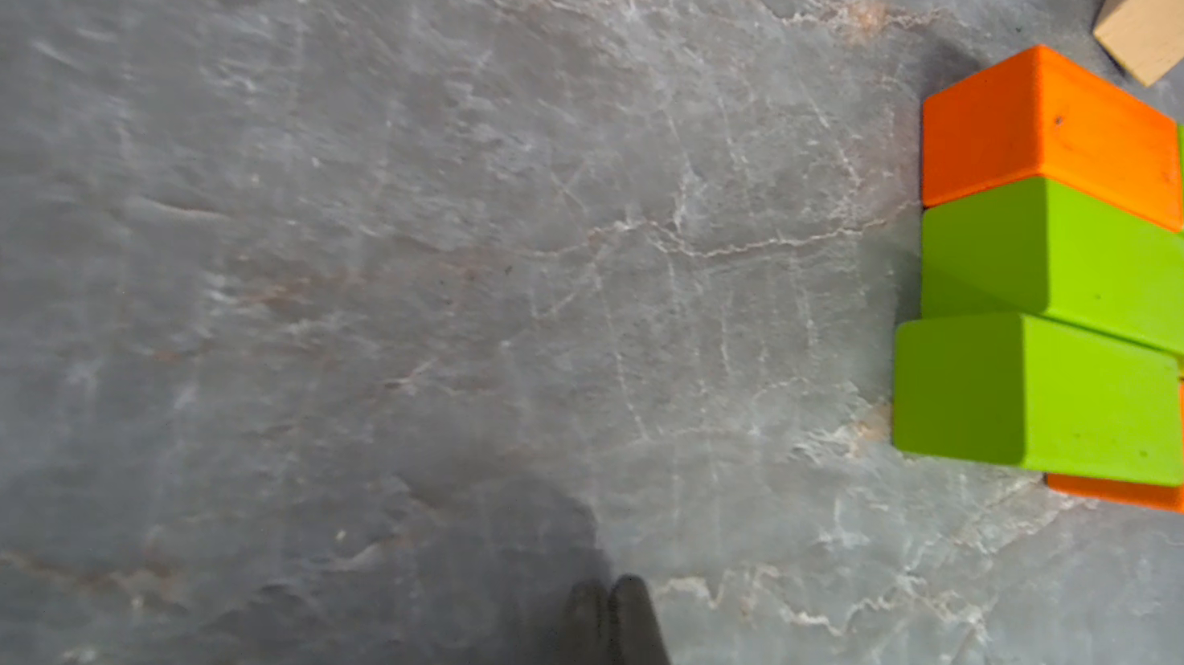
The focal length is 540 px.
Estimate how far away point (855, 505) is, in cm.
12.6
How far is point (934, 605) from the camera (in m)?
0.132
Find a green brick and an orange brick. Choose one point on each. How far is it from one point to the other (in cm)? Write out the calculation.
Green brick: at (1032, 248), depth ≈ 11.8 cm
Orange brick: at (1032, 118), depth ≈ 12.2 cm
Difference in the image plane ≈ 2.8 cm
Depth difference = 12.2 − 11.8 = 0.4 cm
Total distance = √(difference in the image plane² + depth difference²) = √(2.8² + 0.4²) = 2.8 cm
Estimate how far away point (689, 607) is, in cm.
10.7
